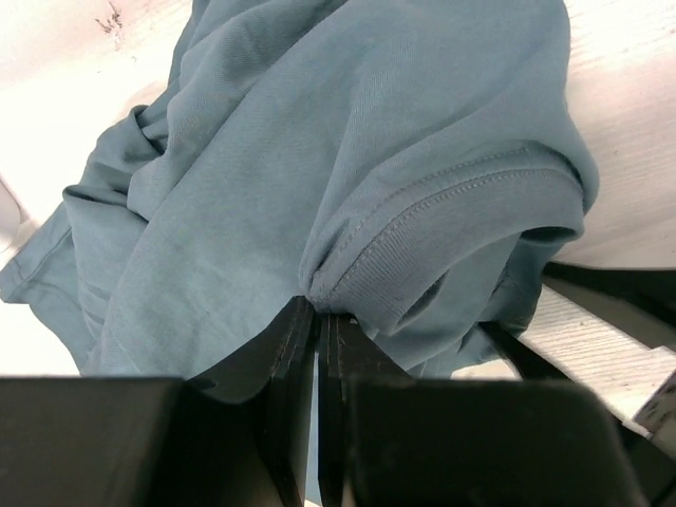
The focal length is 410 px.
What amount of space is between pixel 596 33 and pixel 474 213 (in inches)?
5.04

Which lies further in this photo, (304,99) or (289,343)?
(304,99)

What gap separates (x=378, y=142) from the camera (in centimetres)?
13.4

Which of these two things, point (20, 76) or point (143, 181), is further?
point (20, 76)

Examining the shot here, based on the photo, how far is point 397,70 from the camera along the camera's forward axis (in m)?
0.140

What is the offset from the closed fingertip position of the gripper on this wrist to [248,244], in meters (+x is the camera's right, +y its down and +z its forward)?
(-0.029, -0.023, 0.020)

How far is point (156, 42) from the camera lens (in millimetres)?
213

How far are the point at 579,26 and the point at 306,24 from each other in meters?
0.125

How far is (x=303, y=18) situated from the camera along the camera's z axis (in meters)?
0.166

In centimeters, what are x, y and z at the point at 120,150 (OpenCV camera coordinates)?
(-10.8, -5.6, 20.8)

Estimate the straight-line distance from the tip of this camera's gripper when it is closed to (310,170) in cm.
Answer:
5.3

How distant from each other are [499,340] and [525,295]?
0.029 meters

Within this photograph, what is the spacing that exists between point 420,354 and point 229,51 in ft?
0.487

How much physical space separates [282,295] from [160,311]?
54 mm

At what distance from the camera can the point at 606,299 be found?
17.7cm

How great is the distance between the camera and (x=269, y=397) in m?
0.075

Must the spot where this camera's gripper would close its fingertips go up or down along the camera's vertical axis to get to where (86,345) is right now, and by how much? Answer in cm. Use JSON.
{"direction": "down", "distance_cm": 4.4}

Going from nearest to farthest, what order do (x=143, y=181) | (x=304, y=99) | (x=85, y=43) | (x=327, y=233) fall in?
1. (x=327, y=233)
2. (x=304, y=99)
3. (x=143, y=181)
4. (x=85, y=43)

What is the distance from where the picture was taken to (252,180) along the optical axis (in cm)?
16.1

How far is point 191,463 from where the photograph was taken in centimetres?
4.3

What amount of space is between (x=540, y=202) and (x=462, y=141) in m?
0.039

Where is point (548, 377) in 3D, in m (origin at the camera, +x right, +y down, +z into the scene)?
(0.092, 0.050, 0.176)

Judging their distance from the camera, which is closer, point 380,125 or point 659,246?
point 380,125

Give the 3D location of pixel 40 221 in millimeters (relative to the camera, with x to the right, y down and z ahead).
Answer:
(-192, -25, 267)

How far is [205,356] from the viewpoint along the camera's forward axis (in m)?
0.187

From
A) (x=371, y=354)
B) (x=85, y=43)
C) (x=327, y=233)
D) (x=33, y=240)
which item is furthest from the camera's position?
(x=33, y=240)

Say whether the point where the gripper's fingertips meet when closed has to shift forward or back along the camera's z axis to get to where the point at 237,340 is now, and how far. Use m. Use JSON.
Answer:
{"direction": "forward", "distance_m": 0.036}
